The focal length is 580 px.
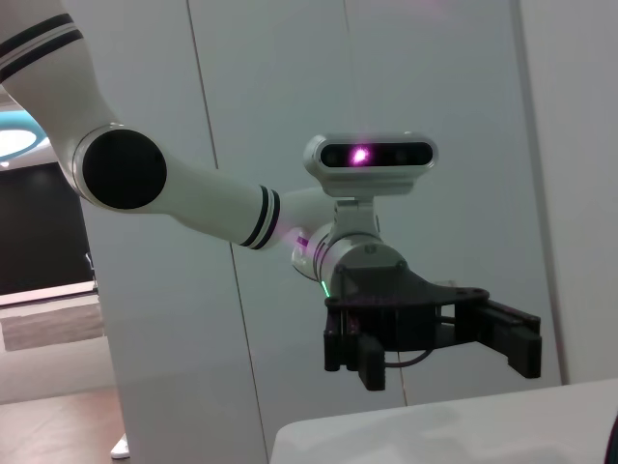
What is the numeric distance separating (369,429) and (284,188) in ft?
2.99

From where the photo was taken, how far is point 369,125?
1.45m

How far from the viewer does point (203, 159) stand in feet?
4.98

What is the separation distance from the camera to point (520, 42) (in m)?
1.36

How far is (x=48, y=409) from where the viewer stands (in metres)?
3.22

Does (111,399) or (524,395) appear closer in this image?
(524,395)

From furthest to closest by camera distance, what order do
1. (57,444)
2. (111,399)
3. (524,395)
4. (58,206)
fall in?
1. (58,206)
2. (111,399)
3. (57,444)
4. (524,395)

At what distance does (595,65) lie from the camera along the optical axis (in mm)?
1064

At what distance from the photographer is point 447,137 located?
141.5cm

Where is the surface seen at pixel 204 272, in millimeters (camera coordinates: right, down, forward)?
(-295, 100, 1546)

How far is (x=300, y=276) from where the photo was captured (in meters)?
1.51

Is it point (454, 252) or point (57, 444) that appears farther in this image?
point (57, 444)

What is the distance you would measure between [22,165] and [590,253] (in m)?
4.33

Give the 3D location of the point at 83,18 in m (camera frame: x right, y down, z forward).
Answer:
(-0.594, -0.551, 1.511)

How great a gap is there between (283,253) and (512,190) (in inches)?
22.97

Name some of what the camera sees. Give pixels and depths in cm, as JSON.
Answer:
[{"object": "tabletop", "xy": [435, 436], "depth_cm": 62.1}]

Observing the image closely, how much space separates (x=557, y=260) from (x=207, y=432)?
1.00 metres

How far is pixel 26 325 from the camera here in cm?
428.3
